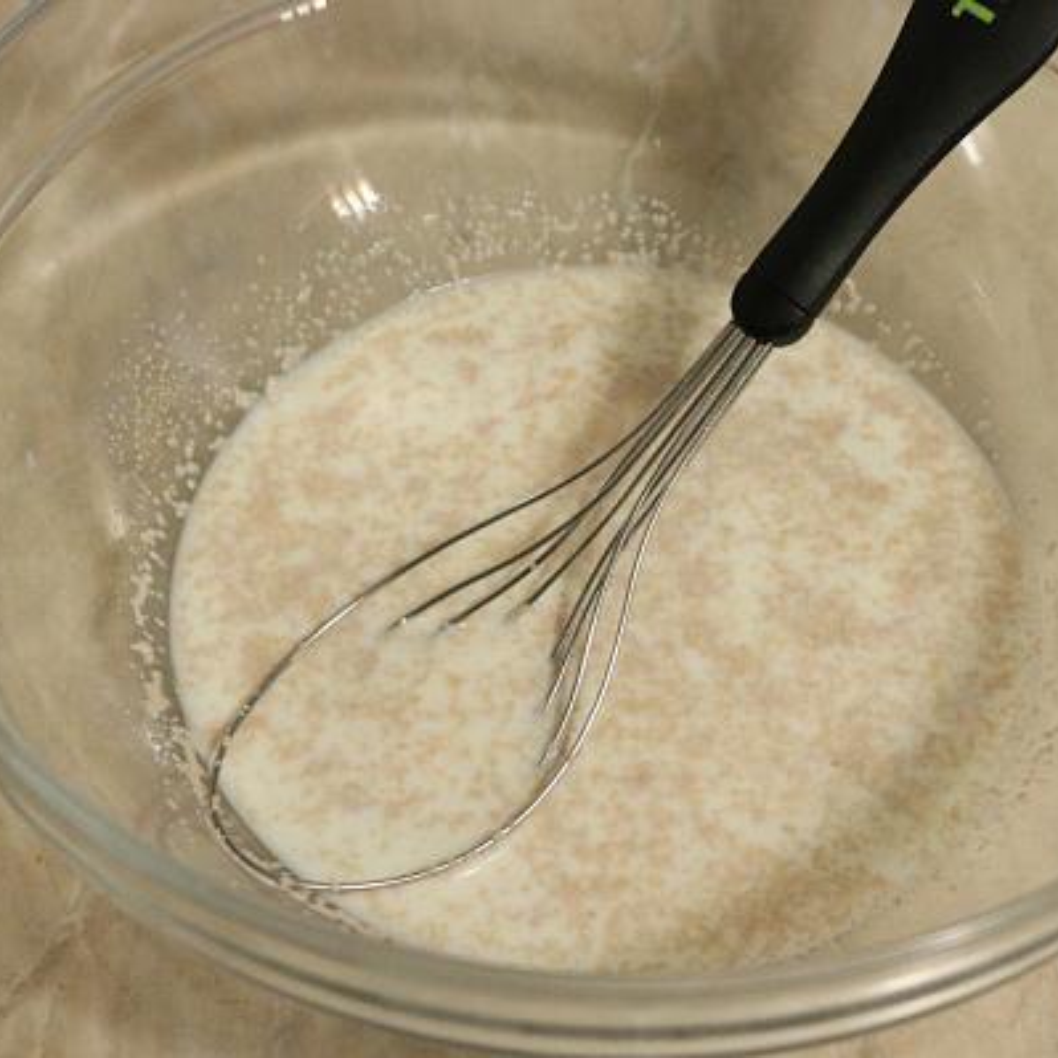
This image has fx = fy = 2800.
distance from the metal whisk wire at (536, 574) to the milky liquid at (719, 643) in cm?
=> roughly 3.8 cm
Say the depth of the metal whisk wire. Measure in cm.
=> roughly 53.0 cm
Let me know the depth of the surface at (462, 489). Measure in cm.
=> roughly 54.6 cm
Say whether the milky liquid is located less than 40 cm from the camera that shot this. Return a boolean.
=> false
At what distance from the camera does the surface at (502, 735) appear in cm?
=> roughly 50.5 cm
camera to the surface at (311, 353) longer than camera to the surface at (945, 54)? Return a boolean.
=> true
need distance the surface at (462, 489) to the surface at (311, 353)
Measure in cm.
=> roughly 4.4 cm
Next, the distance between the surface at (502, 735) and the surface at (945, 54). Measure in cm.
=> roughly 14.3 cm
